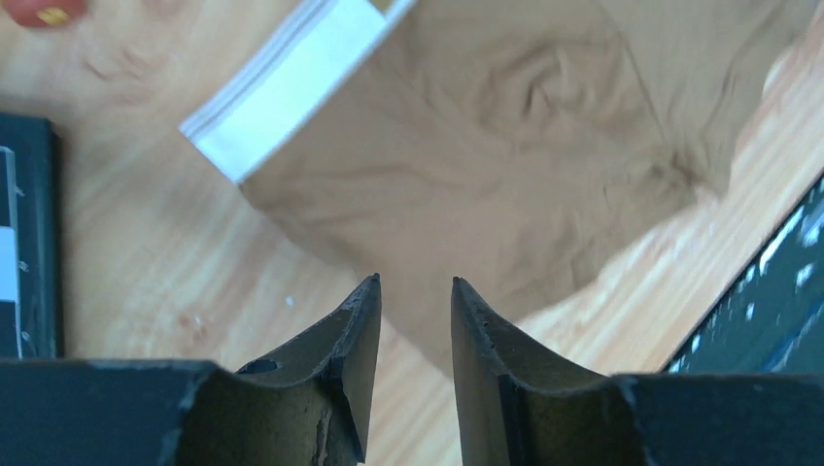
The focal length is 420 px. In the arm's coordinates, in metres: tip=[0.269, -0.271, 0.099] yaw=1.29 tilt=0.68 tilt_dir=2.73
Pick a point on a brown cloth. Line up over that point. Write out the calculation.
Brown cloth: at (525, 131)
Spot straight below the gripper: (399, 235)
Gap right in the image ≈ 0.068 m
Gap up in the image ≈ 0.057 m
Image right, in the arm's axes = (cos(yaw), sin(yaw)) = (cos(1.29), sin(1.29)) = (0.277, 0.961)
Image up, in the arm's axes = (-sin(yaw), cos(yaw)) = (-0.961, 0.277)
Move = gap right × image right + gap up × image up = 0.068 × (0.277, 0.961) + 0.057 × (-0.961, 0.277) = (-0.036, 0.081) m
New position = tip + move = (0.269, -0.271) + (-0.036, 0.081) = (0.233, -0.190) m
Length of the move = √((-0.036)² + 0.081²) = 0.089 m
Lined up before moving (within 0.02 m)? 0.089 ≥ 0.02, so no
